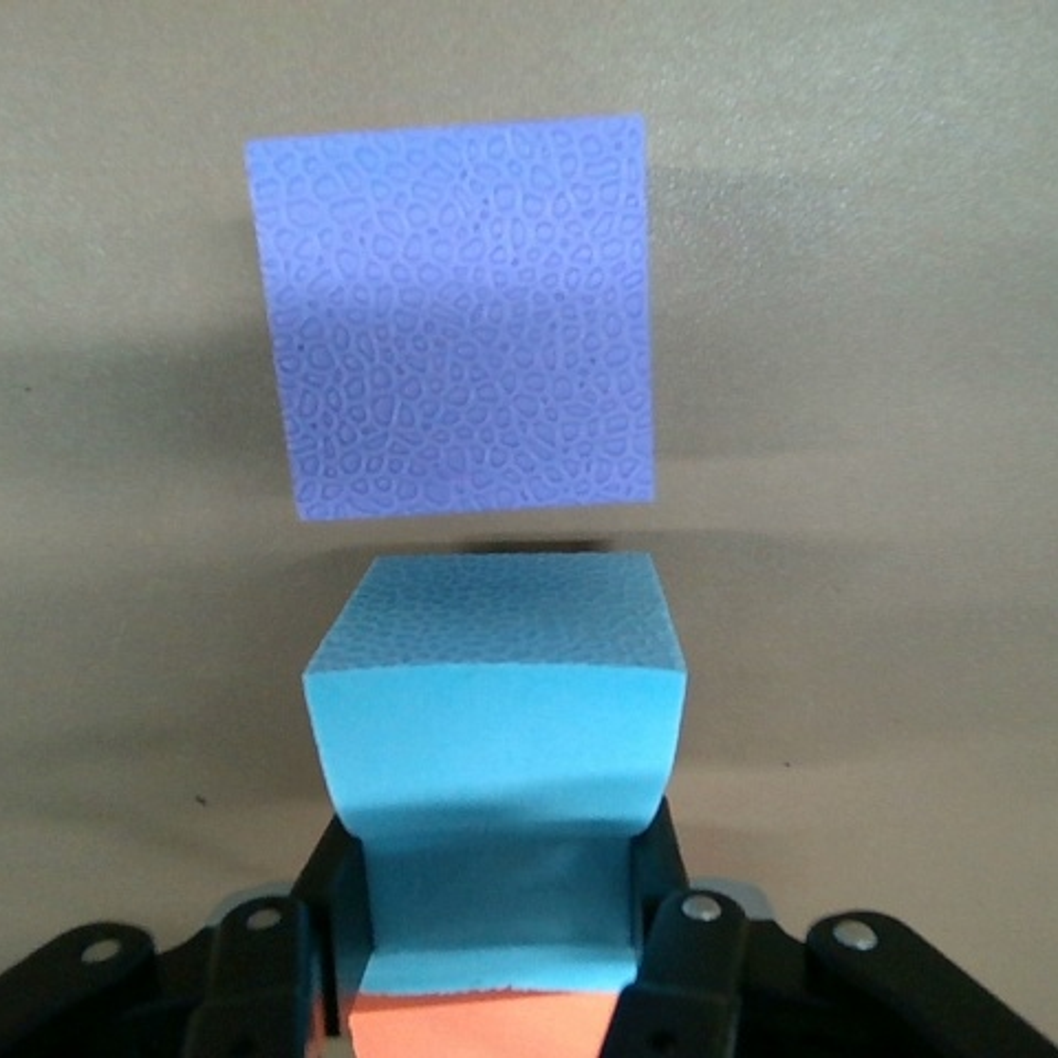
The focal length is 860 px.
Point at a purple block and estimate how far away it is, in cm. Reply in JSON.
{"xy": [455, 274], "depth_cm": 12.9}
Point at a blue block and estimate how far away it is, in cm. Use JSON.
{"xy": [494, 695], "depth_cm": 13.3}
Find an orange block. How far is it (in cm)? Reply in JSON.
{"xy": [470, 1023], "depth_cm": 17.9}
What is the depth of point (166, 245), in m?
0.188
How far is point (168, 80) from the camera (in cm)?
17.8
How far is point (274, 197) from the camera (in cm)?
12.7
